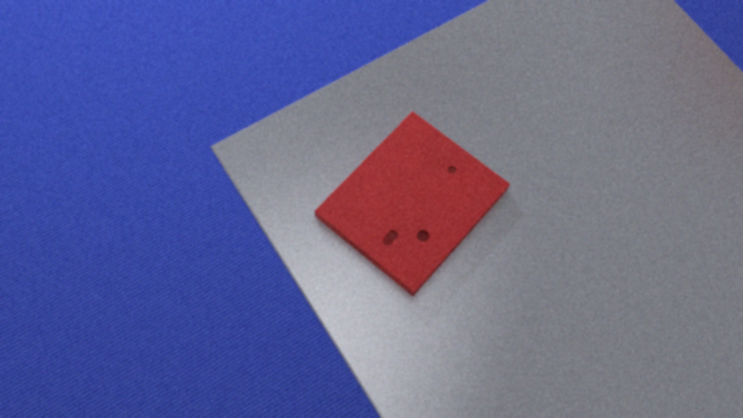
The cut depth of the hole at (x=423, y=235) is 9 mm.
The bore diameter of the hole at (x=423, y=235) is 15 mm.
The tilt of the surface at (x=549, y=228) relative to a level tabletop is 0 deg.
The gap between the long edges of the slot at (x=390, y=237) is 12 mm.
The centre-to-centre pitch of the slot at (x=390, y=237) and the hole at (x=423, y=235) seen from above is 39 mm.
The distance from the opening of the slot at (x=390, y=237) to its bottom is 6 mm.
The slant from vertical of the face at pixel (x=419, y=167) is 90 deg.
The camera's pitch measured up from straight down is 24 deg.
